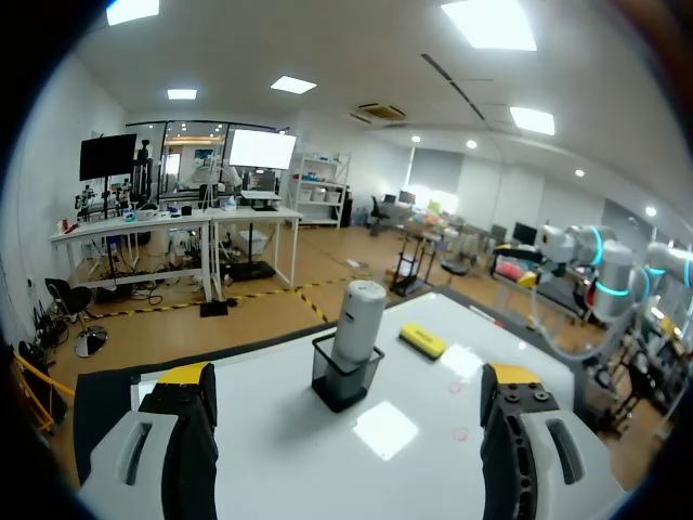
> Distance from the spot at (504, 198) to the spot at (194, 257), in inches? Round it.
Roughly 223 in.
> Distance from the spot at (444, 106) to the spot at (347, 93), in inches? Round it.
Roughly 62 in.
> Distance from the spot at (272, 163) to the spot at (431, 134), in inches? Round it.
Roughly 143 in.
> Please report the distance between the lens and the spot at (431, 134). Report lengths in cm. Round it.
Roughly 401 cm.
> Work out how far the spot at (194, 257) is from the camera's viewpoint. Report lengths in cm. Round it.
Roughly 231 cm.
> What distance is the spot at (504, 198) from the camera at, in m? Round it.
Roughly 4.03 m.
